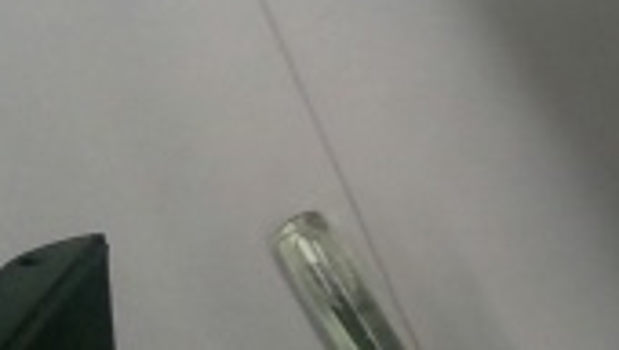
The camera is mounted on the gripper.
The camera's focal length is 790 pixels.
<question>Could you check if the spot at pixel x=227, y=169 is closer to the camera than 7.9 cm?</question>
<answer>No</answer>
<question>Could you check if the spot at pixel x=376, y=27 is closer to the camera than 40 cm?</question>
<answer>Yes</answer>
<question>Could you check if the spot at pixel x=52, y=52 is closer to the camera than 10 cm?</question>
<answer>No</answer>
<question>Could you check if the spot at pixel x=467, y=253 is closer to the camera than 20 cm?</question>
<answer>Yes</answer>
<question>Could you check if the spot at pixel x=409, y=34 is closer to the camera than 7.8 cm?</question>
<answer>No</answer>
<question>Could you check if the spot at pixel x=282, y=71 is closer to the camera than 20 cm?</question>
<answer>Yes</answer>
